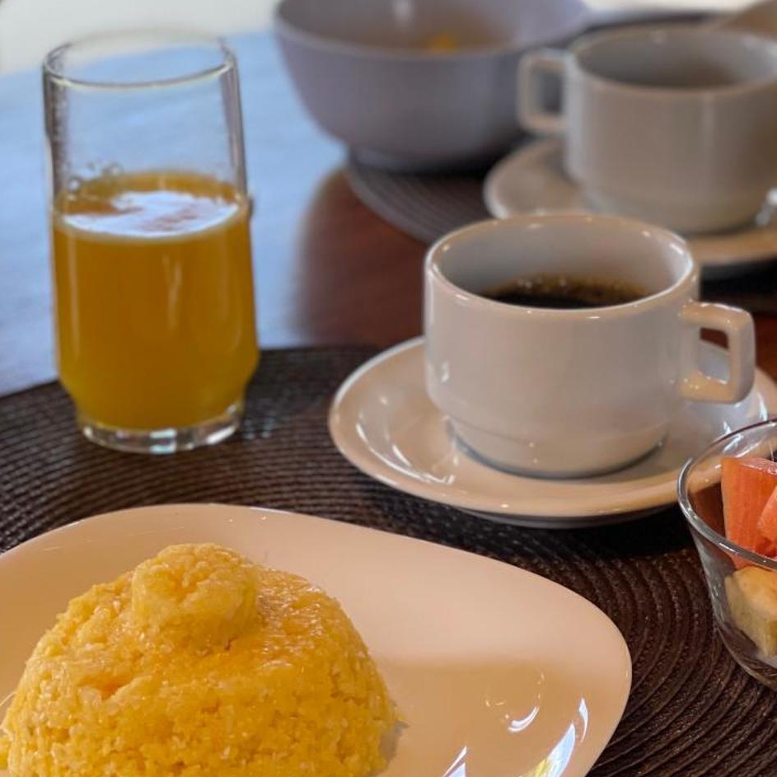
From the viewpoint of this photo, the white ceramic bowl located at (403, 63) is 48.4 in away.
The real-world width of the glass of orange juice located at (151, 239) is close to 2.6 in.
Depth-wise, of the white saucer located at (485, 491) and the yellow corn cake located at (195, 702), the nearer is the yellow corn cake.
A ruler laid along the glass of orange juice located at (151, 239) would read about 5.6 in.
The white coffee cup located at (569, 349) has a width of 4.1 in.
